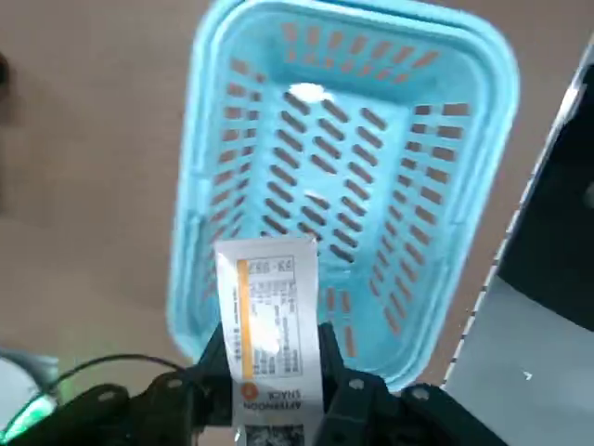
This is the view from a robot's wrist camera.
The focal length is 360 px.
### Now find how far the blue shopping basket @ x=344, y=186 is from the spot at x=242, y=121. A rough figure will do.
about 16 centimetres

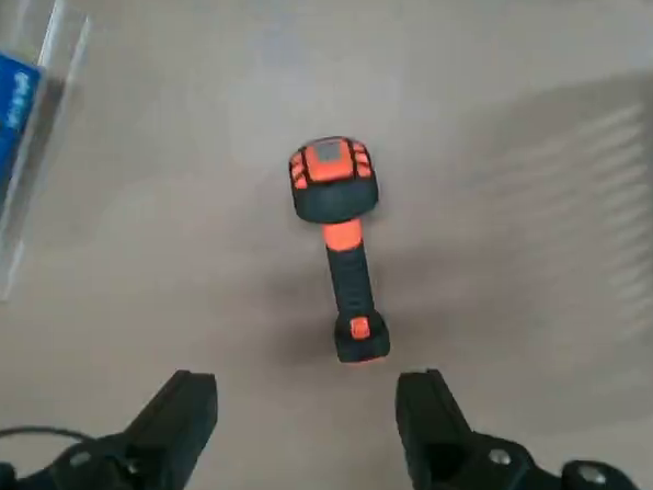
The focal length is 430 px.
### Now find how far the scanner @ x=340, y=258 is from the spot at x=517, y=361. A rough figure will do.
about 24 centimetres

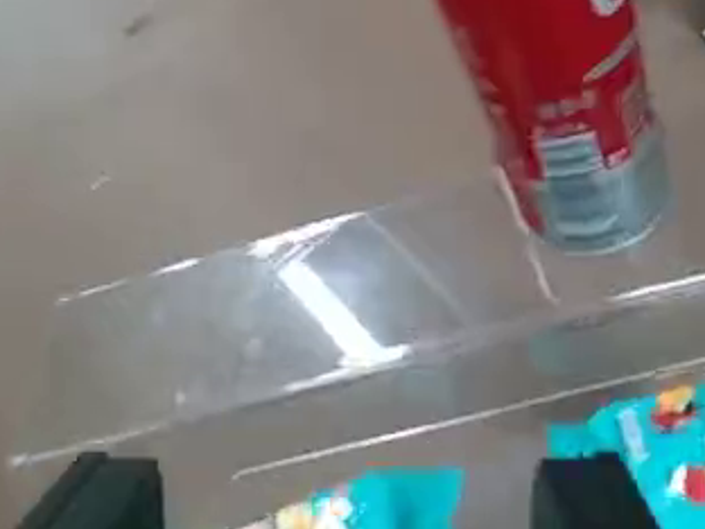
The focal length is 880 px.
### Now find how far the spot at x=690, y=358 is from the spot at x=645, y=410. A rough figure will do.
about 16 centimetres

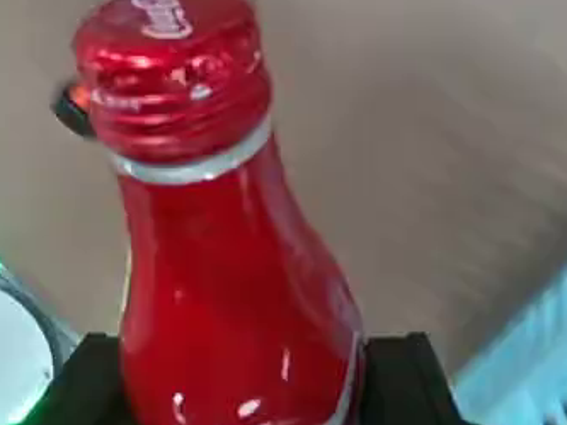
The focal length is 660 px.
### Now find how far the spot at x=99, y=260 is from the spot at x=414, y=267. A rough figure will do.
about 30 centimetres

